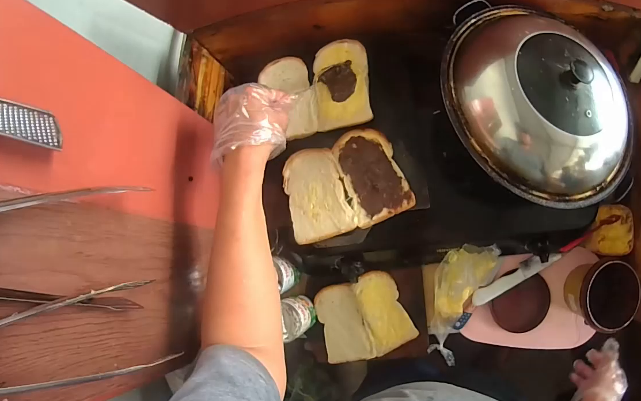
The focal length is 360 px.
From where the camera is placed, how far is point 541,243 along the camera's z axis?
53.4cm

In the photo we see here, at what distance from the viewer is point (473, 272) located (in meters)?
0.53

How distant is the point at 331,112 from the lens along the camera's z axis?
1.831ft

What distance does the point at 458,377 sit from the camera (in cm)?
109.1

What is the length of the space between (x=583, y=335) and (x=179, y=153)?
2.706 ft

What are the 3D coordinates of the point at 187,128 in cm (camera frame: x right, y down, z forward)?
(-21.6, -12.1, 53.9)

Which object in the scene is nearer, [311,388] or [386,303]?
[386,303]

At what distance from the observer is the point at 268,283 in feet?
1.37

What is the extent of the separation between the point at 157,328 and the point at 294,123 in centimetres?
37.8

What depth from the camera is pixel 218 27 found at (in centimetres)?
55.0

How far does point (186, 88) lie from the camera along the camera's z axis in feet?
1.80

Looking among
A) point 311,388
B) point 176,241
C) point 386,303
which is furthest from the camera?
point 311,388

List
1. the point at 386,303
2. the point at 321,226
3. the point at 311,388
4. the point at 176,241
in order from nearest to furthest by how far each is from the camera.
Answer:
the point at 176,241 → the point at 321,226 → the point at 386,303 → the point at 311,388

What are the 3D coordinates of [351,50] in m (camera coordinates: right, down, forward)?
(0.044, -0.252, 0.556)

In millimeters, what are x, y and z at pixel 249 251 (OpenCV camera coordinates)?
(-84, 57, 409)

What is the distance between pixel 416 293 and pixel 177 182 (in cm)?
47.4

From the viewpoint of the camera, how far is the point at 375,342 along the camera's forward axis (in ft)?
2.06

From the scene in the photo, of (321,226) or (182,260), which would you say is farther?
(321,226)

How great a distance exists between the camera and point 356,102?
545mm

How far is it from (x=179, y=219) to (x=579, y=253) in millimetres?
730

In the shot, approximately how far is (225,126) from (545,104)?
39.8 centimetres

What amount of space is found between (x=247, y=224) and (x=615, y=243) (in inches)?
26.03
